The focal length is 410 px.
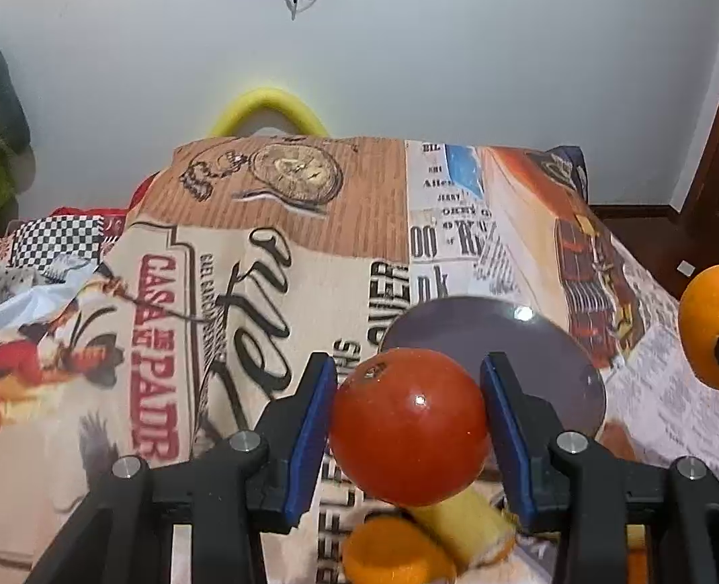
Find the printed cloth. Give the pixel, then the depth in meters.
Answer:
(249, 296), 0.352 meters

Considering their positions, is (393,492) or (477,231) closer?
(393,492)

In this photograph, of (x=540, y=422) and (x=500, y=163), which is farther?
(x=500, y=163)

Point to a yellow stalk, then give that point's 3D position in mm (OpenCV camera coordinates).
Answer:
(468, 527), at (52, 125, 186)

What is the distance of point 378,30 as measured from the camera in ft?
3.537

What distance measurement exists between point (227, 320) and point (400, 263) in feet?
0.666

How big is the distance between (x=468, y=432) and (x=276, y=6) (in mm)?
1260

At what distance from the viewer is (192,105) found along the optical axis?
1.122m

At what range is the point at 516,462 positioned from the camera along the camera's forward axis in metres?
0.075

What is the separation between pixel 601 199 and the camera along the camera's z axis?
168.6cm

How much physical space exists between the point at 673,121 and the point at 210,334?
2.152 meters

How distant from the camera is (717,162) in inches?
55.53

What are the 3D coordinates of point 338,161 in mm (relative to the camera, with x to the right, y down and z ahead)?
(-32, -183, 565)

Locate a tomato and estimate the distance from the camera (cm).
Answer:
(410,425), 9.8 cm

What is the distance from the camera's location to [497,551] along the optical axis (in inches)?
7.30

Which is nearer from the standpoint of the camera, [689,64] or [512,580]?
[512,580]

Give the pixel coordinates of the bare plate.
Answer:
(572, 363)

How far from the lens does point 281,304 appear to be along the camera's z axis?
14.84 inches

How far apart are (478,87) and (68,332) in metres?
1.373

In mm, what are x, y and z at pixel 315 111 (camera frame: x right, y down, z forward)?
(-151, -567, 1224)

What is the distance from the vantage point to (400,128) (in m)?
1.310

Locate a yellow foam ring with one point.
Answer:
(269, 111)
